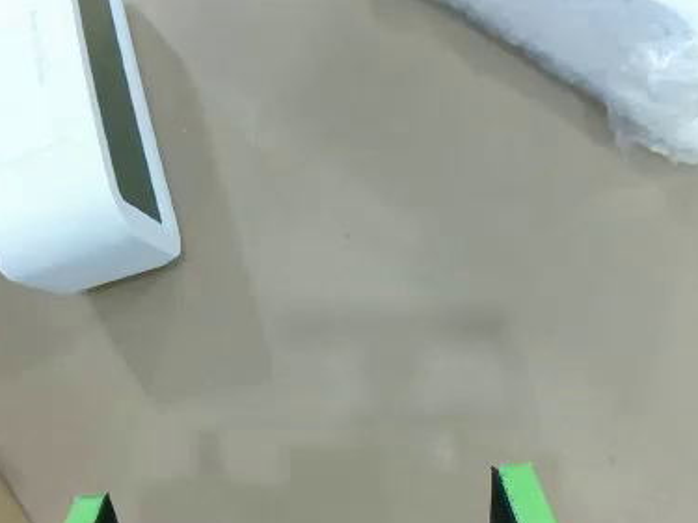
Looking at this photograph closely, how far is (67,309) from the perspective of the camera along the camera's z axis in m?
0.257

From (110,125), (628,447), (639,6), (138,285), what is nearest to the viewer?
(639,6)

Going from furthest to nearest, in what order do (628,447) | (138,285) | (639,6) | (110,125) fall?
(138,285)
(628,447)
(110,125)
(639,6)

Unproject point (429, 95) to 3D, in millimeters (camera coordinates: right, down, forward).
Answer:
(32, -65, 260)

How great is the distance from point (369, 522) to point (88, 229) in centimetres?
14.3

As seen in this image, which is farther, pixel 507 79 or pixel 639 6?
pixel 507 79

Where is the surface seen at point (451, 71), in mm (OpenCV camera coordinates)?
(41, -76, 261)

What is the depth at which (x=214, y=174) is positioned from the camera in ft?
0.857

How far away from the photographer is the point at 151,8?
277 mm

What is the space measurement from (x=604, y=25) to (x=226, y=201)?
0.503 feet

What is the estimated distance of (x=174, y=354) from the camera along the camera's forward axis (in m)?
0.251

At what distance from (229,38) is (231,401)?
0.487 ft

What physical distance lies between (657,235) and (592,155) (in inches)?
1.57

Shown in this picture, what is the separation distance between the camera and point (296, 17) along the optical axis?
27.0 centimetres

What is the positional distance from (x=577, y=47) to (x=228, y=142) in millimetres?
138

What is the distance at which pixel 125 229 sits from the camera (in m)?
0.198

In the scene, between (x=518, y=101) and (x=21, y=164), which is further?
(x=518, y=101)

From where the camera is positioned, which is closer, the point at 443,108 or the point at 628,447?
the point at 628,447

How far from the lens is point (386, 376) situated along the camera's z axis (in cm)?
24.4

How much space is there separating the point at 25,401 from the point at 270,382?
10.5cm

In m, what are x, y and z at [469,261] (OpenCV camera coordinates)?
(0.045, 0.000, 0.248)

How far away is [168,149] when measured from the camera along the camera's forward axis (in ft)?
0.868

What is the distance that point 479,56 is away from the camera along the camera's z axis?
0.261 metres
